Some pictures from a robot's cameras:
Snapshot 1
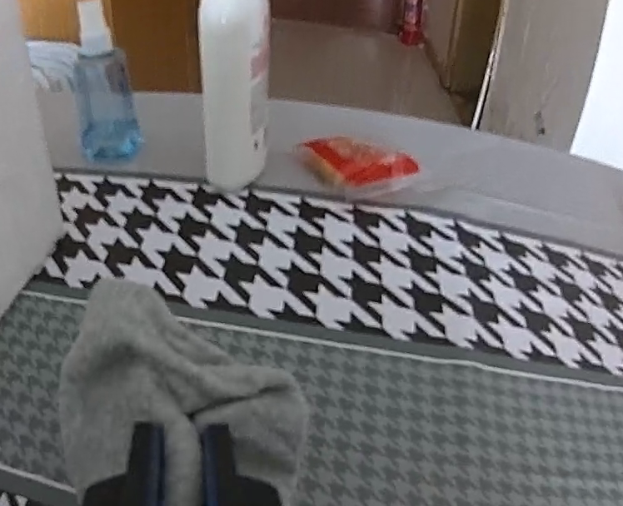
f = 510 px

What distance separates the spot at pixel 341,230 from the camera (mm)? The depth is 322 mm.
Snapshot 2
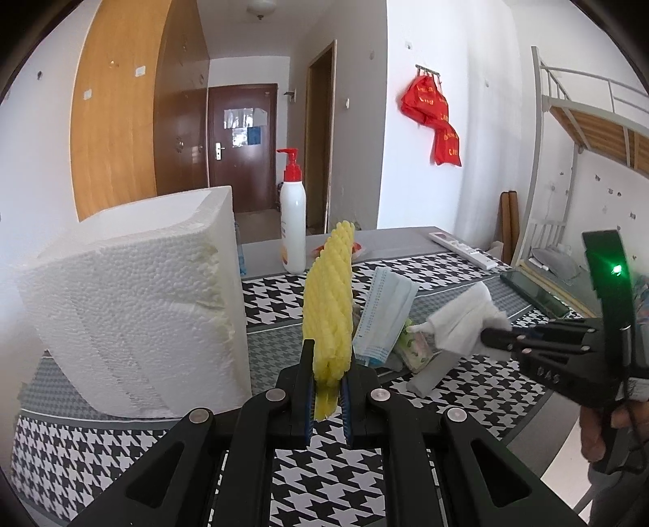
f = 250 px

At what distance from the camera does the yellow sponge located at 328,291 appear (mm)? The yellow sponge located at 328,291 sits about 108 mm away.
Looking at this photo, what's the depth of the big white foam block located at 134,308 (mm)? Roughly 109 mm.
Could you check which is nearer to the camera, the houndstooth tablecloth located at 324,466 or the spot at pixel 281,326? Looks like the houndstooth tablecloth located at 324,466.
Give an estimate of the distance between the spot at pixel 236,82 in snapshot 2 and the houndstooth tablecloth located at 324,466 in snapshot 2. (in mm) Straight line: 4057 mm.
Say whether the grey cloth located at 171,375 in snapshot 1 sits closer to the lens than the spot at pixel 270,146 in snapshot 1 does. yes
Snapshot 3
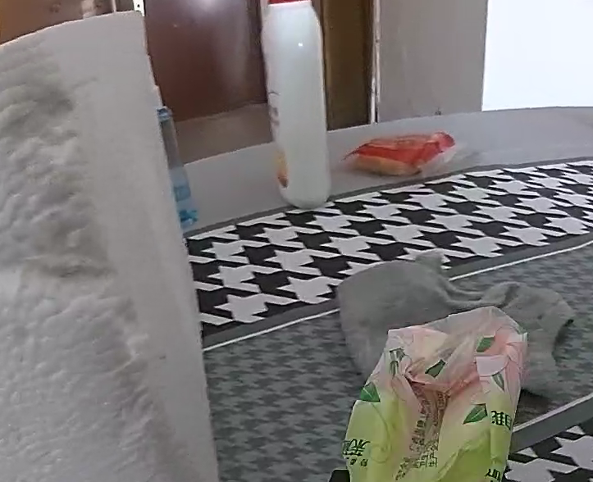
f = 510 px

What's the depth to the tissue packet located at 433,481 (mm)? Roughly 87 mm.
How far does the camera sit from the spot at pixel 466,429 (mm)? The camera is 95 mm from the spot at pixel 466,429.
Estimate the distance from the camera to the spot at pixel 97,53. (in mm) I'd say 120 mm.
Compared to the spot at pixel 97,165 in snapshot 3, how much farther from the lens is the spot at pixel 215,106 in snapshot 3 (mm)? The gap is 3615 mm.
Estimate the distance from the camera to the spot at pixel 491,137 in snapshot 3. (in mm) Looks like 463 mm.
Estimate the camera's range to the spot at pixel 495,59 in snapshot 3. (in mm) Around 1291 mm.
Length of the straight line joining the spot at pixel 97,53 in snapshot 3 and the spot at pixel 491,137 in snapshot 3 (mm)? Approximately 422 mm.
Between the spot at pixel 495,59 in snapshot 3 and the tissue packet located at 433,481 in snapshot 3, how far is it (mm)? Straight line: 1428 mm.
